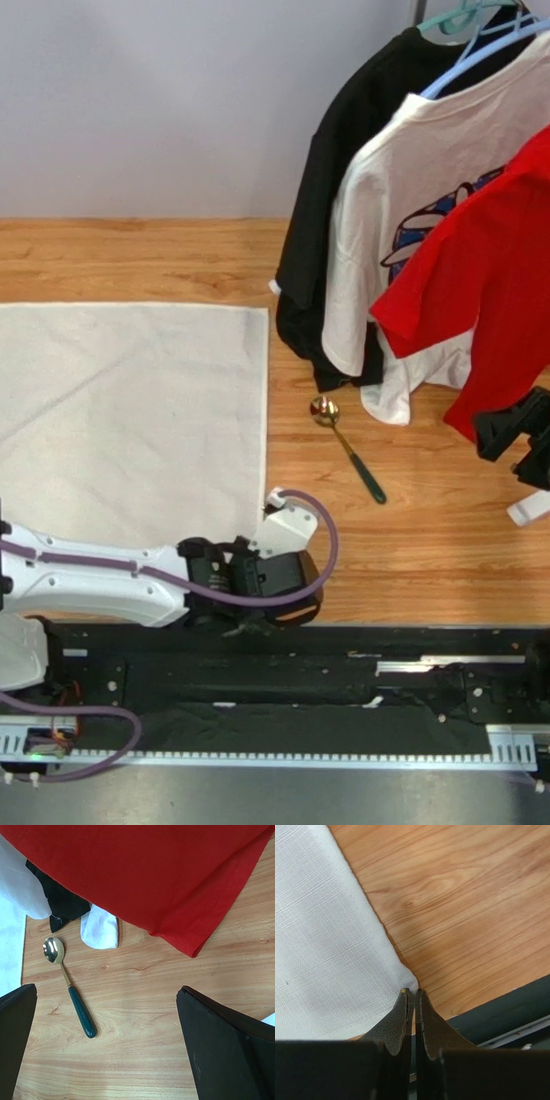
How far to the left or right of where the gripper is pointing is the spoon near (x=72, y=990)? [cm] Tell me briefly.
Best guess: 5.1 cm left.
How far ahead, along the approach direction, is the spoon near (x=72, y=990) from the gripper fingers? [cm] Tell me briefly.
The spoon near (x=72, y=990) is 12.4 cm ahead.
